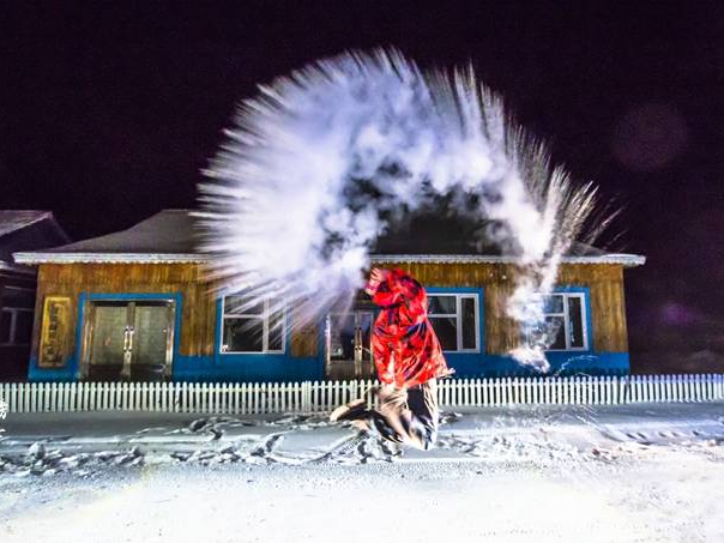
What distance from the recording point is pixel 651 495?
5.59 metres

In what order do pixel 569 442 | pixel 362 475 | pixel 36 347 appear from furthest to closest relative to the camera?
pixel 36 347 → pixel 569 442 → pixel 362 475

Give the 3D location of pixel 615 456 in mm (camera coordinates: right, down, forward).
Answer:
(3630, 2642, 7228)

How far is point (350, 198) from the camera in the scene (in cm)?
1480

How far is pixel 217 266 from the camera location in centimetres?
1320

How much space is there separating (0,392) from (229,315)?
5.03 meters

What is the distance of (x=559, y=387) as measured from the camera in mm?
11382

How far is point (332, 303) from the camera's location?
526 inches

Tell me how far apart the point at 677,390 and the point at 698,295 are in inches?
1201

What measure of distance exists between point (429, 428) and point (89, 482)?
437cm

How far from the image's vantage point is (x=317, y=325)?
13.3 m

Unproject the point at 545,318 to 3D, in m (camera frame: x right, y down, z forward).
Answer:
(4.99, 1.27, 13.70)

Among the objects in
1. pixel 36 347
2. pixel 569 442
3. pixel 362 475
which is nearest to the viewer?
pixel 362 475

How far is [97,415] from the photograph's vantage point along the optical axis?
33.6 feet

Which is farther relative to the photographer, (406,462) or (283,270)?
(283,270)

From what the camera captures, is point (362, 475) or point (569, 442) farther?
point (569, 442)

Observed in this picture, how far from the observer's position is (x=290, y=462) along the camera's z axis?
276 inches

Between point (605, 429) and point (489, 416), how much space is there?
7.01 feet

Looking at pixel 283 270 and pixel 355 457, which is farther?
pixel 283 270

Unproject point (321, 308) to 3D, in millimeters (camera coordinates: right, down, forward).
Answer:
(-1053, 976, 13320)

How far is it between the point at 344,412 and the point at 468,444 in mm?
3569

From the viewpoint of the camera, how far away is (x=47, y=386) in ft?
34.7

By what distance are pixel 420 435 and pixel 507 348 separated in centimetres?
948
